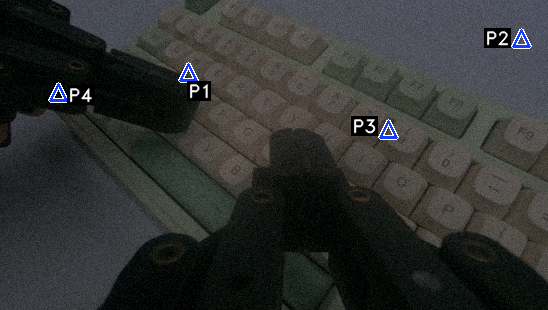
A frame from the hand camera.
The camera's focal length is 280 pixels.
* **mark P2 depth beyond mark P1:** 1.0 inches.
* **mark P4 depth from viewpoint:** 3.9 inches.
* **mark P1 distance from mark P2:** 8.9 inches.
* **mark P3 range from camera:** 5.1 inches.
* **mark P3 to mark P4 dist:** 5.2 inches.
